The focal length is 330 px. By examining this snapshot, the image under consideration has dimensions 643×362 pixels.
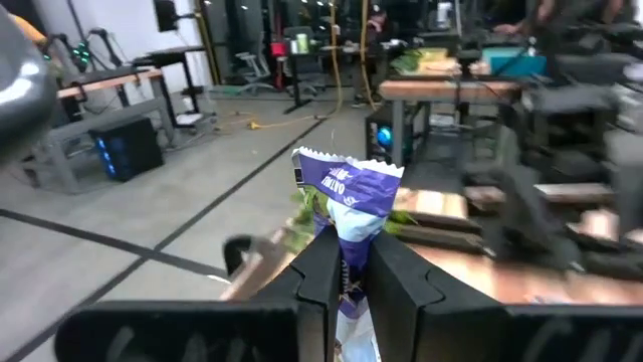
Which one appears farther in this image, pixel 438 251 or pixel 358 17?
pixel 358 17

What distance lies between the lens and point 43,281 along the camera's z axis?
1.88 metres

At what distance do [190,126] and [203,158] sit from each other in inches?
40.41

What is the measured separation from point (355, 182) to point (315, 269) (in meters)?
0.03

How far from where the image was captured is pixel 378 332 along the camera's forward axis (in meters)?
0.09

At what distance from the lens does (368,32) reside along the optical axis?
12.931 feet

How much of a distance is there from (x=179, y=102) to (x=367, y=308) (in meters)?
5.23

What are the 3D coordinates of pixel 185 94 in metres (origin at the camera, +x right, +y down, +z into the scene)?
(-2.029, -1.314, 4.745)

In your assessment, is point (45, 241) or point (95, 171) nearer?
point (45, 241)

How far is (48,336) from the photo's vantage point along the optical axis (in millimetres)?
1526

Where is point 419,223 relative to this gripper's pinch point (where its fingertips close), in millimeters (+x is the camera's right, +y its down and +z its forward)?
(158, 51, 464)

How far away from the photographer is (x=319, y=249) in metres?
0.08

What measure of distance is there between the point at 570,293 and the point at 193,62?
537.7 centimetres

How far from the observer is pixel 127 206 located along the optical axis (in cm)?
261.9

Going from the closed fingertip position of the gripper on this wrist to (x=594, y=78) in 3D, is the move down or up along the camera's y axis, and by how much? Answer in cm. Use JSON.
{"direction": "up", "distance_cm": 10.6}

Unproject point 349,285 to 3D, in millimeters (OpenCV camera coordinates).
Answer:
(8, 31, 98)

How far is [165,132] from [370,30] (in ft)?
8.86

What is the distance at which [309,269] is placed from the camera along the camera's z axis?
0.237 ft

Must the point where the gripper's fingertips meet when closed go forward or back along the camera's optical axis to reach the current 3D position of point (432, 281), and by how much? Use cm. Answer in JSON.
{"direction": "back", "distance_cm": 4.3}

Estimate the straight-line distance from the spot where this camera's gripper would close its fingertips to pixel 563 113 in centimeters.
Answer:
26.3

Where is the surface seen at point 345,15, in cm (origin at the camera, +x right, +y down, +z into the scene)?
(28.3, -224.3, 432.1)

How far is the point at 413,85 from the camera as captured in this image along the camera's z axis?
167.9cm

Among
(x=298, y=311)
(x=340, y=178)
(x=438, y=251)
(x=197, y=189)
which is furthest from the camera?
(x=197, y=189)

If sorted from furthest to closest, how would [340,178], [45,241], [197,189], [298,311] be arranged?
[197,189]
[45,241]
[340,178]
[298,311]

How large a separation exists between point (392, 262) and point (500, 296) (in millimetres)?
437

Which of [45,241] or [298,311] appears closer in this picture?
[298,311]

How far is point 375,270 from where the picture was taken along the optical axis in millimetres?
85
